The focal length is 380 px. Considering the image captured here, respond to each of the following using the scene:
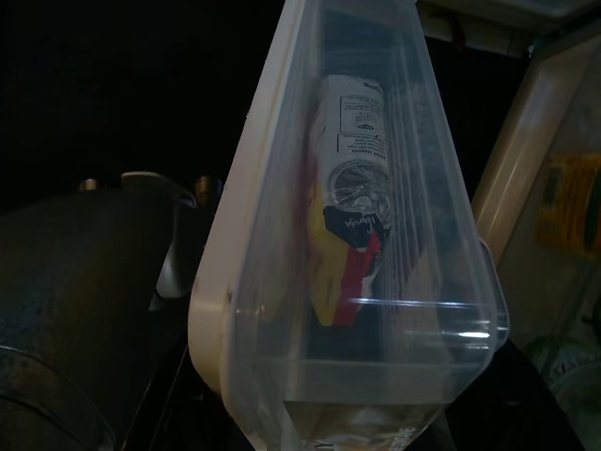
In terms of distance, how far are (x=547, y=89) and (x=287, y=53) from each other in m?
0.595

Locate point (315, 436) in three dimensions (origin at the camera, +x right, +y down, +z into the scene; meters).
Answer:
(0.004, 0.054, 0.094)

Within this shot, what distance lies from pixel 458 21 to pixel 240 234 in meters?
0.531

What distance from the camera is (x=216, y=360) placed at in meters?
0.060

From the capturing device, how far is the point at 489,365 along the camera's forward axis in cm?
6.9

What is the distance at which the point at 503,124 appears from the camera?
0.639 m

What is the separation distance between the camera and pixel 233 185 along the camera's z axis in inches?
3.07

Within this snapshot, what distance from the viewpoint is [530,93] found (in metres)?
0.584

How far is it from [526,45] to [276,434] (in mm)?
611

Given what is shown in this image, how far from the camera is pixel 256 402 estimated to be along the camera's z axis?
0.070 m

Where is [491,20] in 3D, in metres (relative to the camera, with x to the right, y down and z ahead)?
(0.237, -0.247, 0.464)

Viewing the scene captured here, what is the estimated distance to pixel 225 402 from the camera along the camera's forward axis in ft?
0.209

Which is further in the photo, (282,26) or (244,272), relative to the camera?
(282,26)

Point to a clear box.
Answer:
(357,255)

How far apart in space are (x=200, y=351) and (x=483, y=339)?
0.165 ft

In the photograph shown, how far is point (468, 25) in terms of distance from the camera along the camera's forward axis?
0.490 metres
